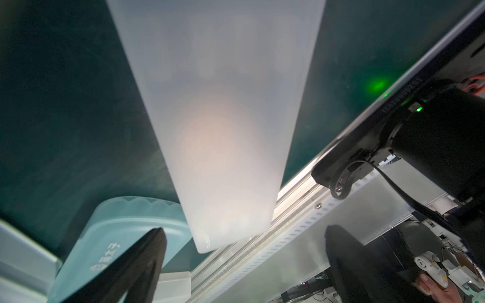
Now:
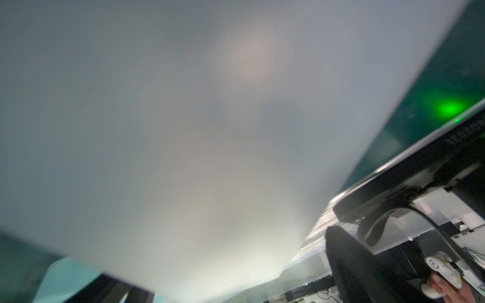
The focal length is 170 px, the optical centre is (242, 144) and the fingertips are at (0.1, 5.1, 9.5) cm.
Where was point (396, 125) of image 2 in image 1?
[340, 95]
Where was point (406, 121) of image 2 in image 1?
[345, 91]
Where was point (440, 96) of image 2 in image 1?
[367, 75]
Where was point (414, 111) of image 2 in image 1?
[349, 83]
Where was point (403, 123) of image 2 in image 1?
[344, 93]
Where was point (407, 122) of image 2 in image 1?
[346, 91]
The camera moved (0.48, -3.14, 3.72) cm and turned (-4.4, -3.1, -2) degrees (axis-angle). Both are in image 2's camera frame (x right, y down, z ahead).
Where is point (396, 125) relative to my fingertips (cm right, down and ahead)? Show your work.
Match in image 1: (340, 95)
Lens distortion: small, but non-square pixels can throw off triangulation
Estimated depth ≈ 9.3 cm
Right of the camera = (x - centre x) · depth / focal length = (396 - 242) · 9.3 / 170 = 8.4 cm
Down from the camera = (y - centre y) · depth / focal length = (125 - 144) · 9.3 / 170 = -1.0 cm
From the fingertips = (right, down, depth) - fingertips = (8.4, -1.0, 9.3) - (0.1, 5.1, 9.5) = (8.3, -6.1, -0.2) cm
Between the fingers? no
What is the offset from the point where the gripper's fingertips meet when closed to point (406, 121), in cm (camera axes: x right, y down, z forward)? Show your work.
Match in image 1: (345, 91)
Lens distortion: small
With the camera's turn undone = (345, 91) rotated by (4.4, 3.1, 2) degrees = (363, 78)
Shift in x = 363 - 406 = -43 px
Pixels from centre = 363 - 242 = 121 px
Depth = (focal length · move right - pixels from centre · move ahead) / shift = (170 · 0.48 - 121 · 3.72) / (-43) = (81.6 - 450.12) / (-43) = -368.52 / (-43) = 8.6 cm
Right of the camera = (x - centre x) · depth / focal length = (406 - 242) · 8.6 / 170 = 8.3 cm
Down from the camera = (y - centre y) · depth / focal length = (121 - 144) · 8.6 / 170 = -1.2 cm
From the fingertips = (right, down, depth) - fingertips = (8.3, -1.2, 8.6) - (0.1, 5.1, 9.5) = (8.2, -6.3, -0.9) cm
Between the fingers? no
